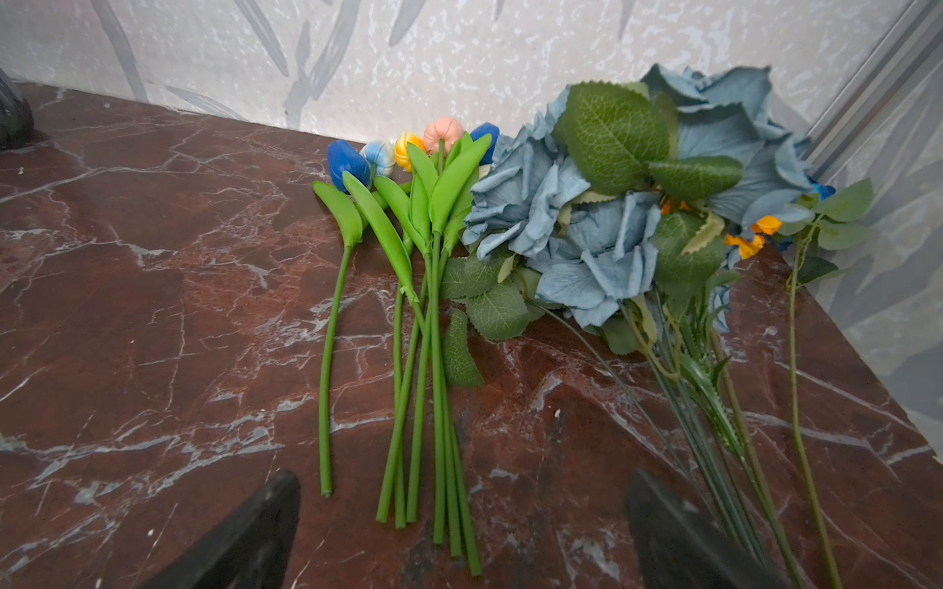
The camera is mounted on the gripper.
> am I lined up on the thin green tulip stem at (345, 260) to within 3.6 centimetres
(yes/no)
No
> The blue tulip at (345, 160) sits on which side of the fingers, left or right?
left
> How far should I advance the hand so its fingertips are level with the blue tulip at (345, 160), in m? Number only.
0.234
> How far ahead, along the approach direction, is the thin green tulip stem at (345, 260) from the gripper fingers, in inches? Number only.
6.4
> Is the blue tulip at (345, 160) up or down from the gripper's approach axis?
up
